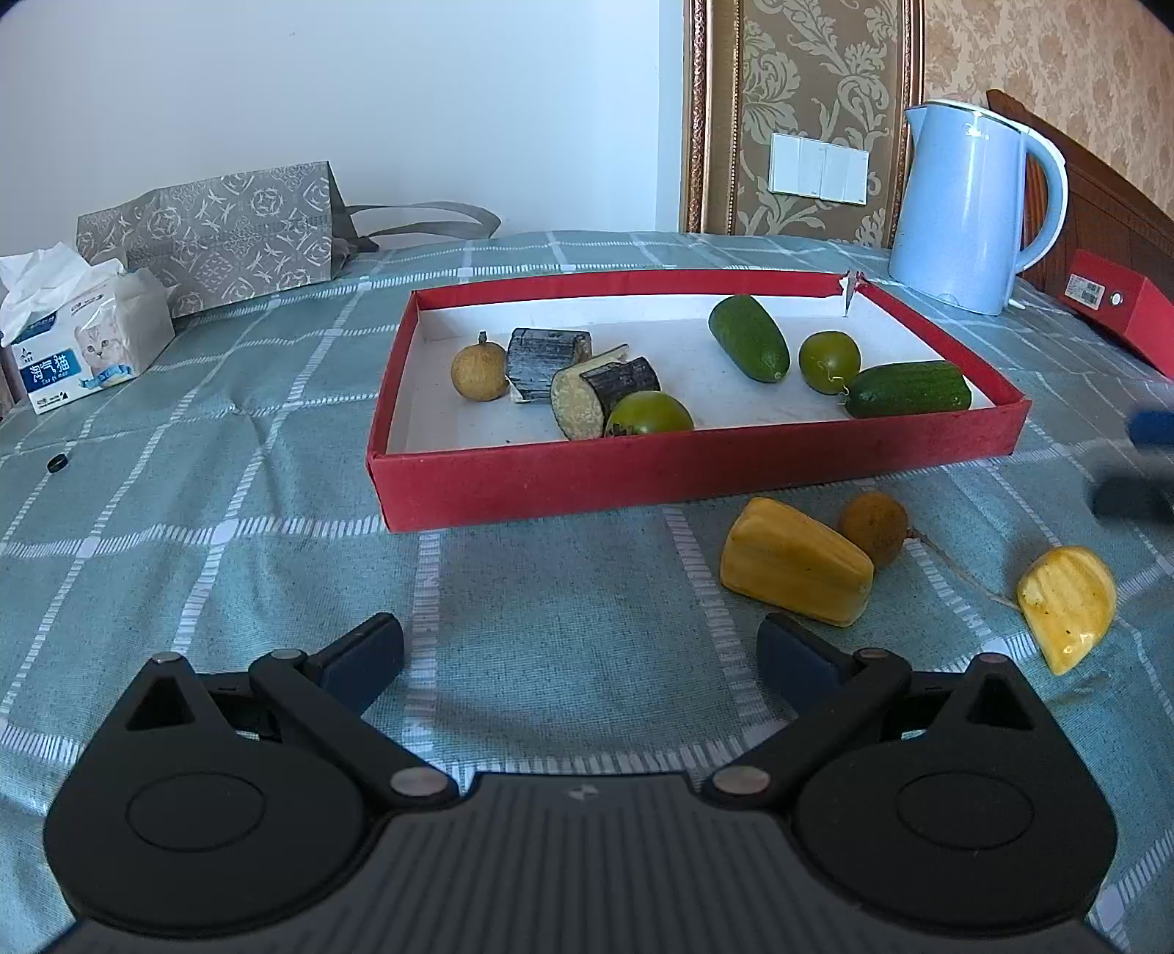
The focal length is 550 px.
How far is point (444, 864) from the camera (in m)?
0.04
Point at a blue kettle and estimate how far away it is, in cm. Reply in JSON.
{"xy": [968, 204], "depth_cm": 41.2}
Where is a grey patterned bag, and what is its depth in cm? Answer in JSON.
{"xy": [213, 236], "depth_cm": 38.3}
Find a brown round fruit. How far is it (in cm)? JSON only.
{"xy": [478, 374], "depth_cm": 24.8}
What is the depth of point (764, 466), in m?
0.20
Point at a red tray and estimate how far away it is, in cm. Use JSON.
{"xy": [698, 470], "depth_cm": 19.3}
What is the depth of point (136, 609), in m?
0.15
